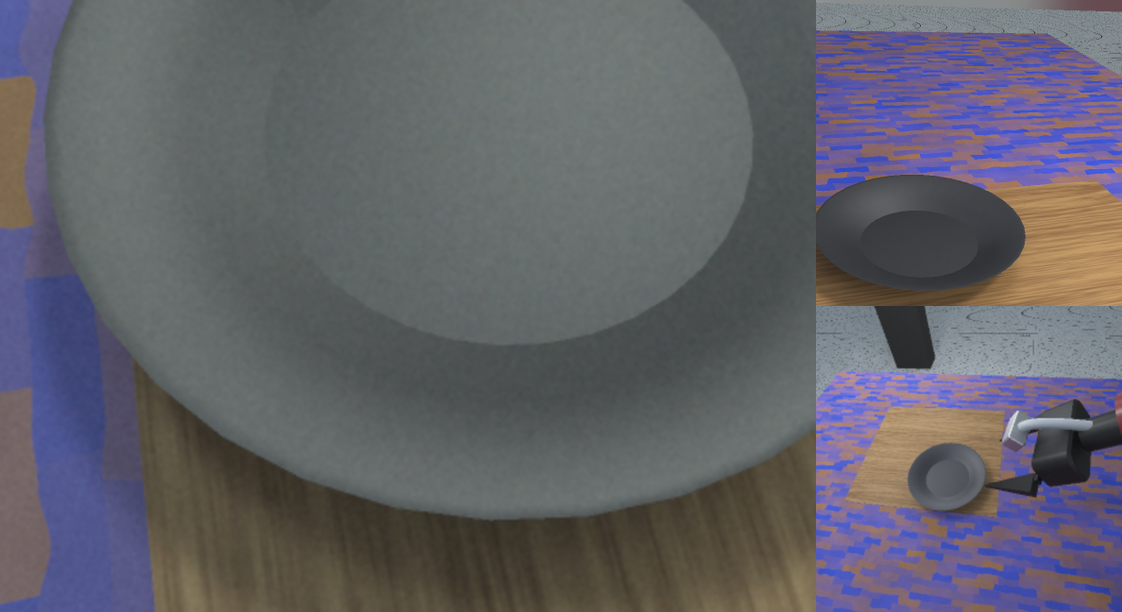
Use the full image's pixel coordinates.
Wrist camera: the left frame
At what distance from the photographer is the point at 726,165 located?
239 millimetres

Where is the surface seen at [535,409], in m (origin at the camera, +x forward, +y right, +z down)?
(0.209, 0.023, 0.019)

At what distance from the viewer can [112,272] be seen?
0.708 ft

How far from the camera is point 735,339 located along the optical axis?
21.3cm

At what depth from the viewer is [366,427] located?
8.04 inches

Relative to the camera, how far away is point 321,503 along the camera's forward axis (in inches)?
8.51

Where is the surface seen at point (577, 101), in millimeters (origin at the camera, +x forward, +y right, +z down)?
(248, 37, -44)

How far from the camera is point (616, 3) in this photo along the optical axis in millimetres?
259

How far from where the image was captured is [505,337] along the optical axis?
0.736 ft

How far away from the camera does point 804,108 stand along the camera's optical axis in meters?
0.238

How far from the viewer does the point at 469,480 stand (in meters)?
0.195

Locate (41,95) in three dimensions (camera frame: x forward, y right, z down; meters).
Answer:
(0.262, -0.081, -0.047)
